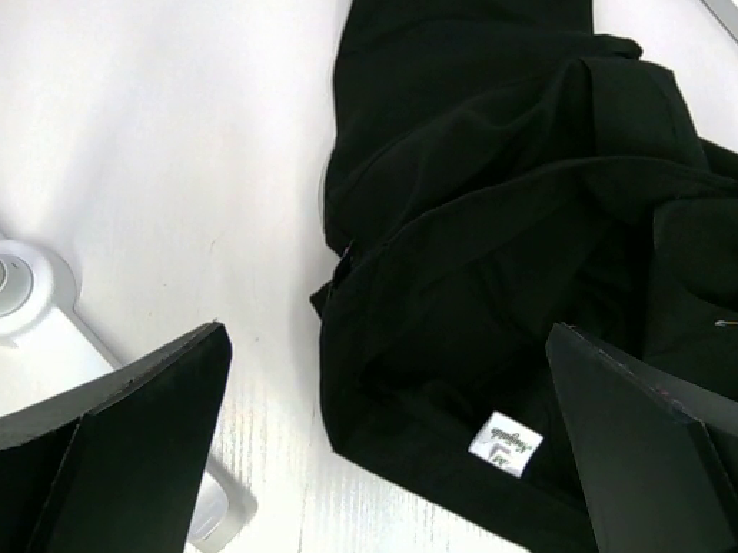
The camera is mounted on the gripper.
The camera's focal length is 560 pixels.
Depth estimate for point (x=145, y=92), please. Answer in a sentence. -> Point (x=145, y=92) sits 37.4 centimetres from the camera.
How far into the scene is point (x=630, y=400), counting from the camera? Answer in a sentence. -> Measured from the camera, point (x=630, y=400) is 9.9 centimetres away.
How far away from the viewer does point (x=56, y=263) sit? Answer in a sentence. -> Measured from the camera, point (x=56, y=263) is 33.2 centimetres away.
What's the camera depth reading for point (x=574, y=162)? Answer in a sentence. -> Looking through the camera, point (x=574, y=162) is about 25.2 centimetres away.
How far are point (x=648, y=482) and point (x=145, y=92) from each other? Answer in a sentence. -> The 3D distance between point (x=648, y=482) and point (x=145, y=92) comes to 37.8 centimetres.
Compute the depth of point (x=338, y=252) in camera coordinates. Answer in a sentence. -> The image puts point (x=338, y=252) at a depth of 35.2 centimetres.
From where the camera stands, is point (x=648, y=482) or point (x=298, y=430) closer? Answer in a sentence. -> Between point (x=648, y=482) and point (x=298, y=430), the lens is nearest to point (x=648, y=482).
